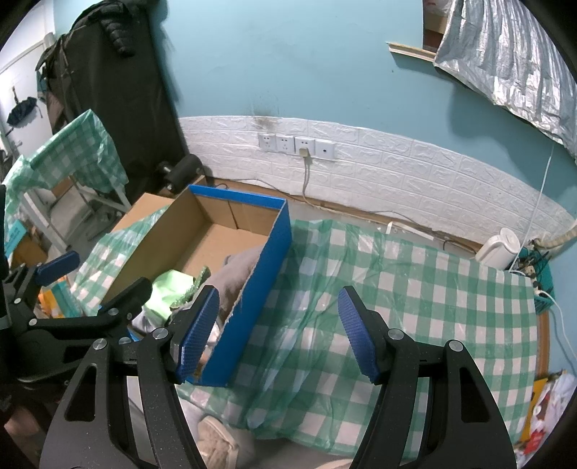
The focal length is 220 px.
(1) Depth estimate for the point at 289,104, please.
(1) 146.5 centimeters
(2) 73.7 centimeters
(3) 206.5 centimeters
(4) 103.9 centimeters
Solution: 2
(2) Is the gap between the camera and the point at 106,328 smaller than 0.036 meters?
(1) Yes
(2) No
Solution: 2
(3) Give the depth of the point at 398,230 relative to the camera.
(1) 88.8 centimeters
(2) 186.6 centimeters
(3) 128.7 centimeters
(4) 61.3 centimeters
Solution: 1
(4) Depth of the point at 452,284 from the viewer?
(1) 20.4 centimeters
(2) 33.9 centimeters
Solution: 2
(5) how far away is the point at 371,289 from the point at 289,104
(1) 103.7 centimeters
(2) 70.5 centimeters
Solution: 2
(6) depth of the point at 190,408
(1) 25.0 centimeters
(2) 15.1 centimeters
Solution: 1
